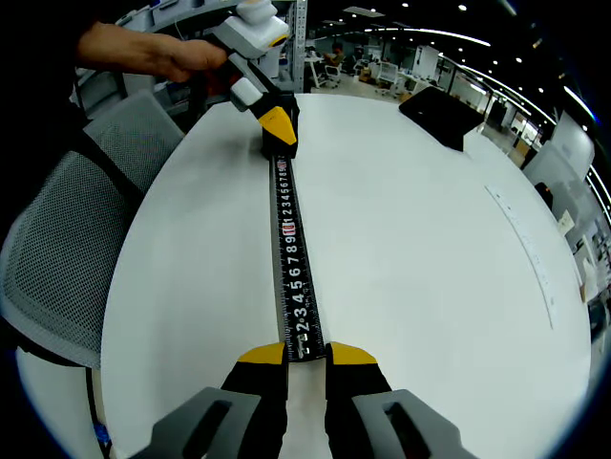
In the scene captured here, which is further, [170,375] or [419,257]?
[419,257]

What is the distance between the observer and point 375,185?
227 millimetres

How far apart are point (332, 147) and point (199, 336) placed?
284 millimetres

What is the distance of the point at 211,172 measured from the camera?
23.4 centimetres

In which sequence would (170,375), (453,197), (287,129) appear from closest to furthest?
(170,375) < (287,129) < (453,197)

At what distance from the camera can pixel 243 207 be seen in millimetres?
197

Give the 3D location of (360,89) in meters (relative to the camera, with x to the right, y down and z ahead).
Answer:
(1.051, -3.110, 3.101)

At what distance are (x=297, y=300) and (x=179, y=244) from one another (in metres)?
0.128

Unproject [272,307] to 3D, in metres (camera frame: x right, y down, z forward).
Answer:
(-0.026, 0.047, 0.143)

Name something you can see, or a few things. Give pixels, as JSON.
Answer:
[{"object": "grey mesh chair", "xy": [68, 239]}]

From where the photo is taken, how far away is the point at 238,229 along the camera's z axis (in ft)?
0.596

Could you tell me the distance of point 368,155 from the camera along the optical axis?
0.268 meters

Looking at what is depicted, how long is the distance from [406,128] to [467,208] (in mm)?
253

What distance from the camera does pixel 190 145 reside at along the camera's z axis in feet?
0.942

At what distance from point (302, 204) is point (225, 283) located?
0.107 m

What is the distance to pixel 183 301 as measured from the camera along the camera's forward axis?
0.452 feet

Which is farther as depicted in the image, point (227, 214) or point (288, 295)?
point (227, 214)

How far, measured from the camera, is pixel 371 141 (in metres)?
0.299
